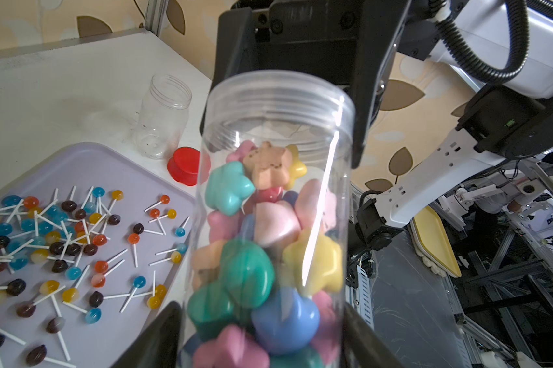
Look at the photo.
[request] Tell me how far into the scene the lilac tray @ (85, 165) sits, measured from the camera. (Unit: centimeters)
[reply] It's about 33.6 cm away.
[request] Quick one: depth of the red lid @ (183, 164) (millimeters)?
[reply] Estimated at 404 mm.
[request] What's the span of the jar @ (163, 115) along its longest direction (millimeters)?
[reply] About 141 mm, I think.
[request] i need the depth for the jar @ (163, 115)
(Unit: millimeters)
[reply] Roughly 347 mm.
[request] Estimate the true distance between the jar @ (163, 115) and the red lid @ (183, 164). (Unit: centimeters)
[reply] Roughly 8.8 cm.
